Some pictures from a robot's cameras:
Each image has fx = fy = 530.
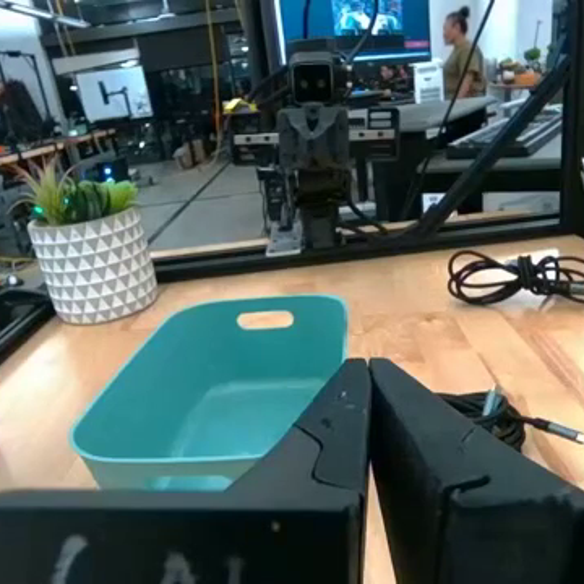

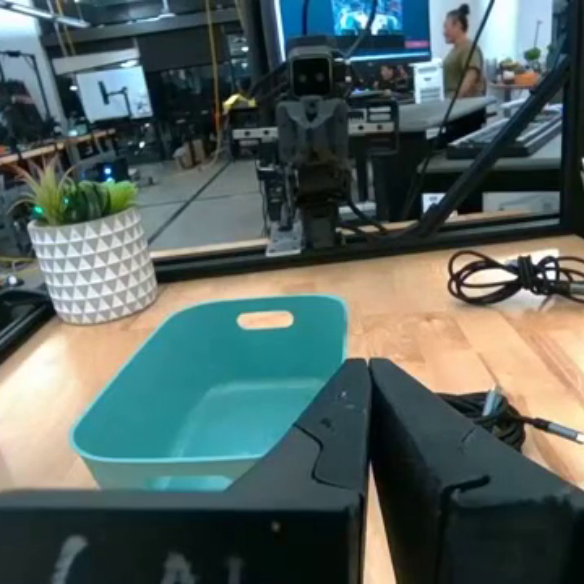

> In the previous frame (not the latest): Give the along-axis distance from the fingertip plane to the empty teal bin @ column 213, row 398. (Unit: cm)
29.6
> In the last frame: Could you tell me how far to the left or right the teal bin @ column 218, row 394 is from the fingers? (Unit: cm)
left 9.7
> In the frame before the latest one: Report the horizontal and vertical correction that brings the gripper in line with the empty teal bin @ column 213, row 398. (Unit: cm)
left 10.0, then down 17.8
